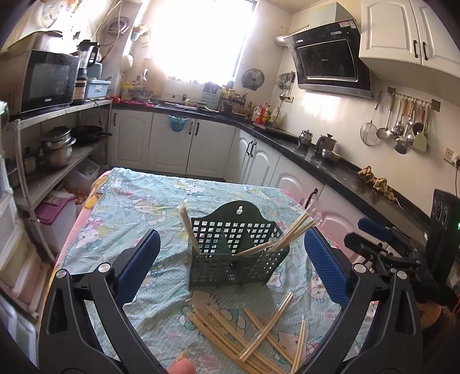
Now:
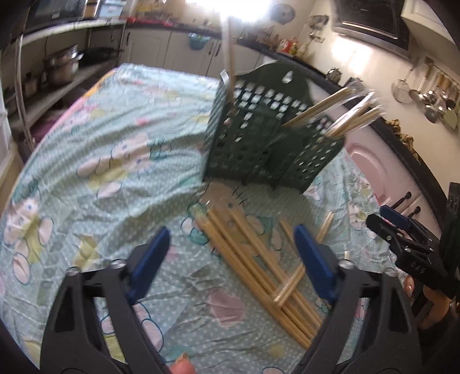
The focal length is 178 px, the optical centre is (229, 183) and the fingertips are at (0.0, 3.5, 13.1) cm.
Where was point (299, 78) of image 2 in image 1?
[249, 208]
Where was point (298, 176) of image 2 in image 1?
[258, 275]
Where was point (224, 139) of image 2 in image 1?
[198, 264]
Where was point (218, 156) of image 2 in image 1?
[197, 273]
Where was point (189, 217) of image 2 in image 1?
[182, 315]
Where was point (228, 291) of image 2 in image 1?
[209, 354]
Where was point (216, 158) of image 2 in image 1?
[195, 275]
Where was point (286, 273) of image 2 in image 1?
[248, 342]
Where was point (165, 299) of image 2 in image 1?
[174, 359]
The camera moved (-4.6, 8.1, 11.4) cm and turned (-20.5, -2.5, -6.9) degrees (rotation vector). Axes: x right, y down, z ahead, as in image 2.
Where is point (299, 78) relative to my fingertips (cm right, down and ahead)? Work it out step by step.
Match in image 1: (249, 208)
Lens distortion: too large to triangulate
Estimated depth ≈ 20.1 cm
Right of the camera ≈ 9.6 cm
Down from the camera ≈ -14.5 cm
Offset = (right, down, depth) - fingertips = (9.6, -14.5, 20.1) - (0.0, 3.5, 13.1) = (9.6, -18.0, 7.0) cm
Would closing now pinch that exact spot? no
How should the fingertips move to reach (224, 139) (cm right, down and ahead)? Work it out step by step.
Match in image 1: (198, 264)
Lens distortion: too large to triangulate
Estimated depth ≈ 18.4 cm
Right of the camera ≈ -0.5 cm
Down from the camera ≈ -4.7 cm
Offset = (right, down, depth) - fingertips = (-0.5, -4.7, 18.4) - (0.0, 3.5, 13.1) = (-0.5, -8.2, 5.3) cm
Would closing now pinch that exact spot? no
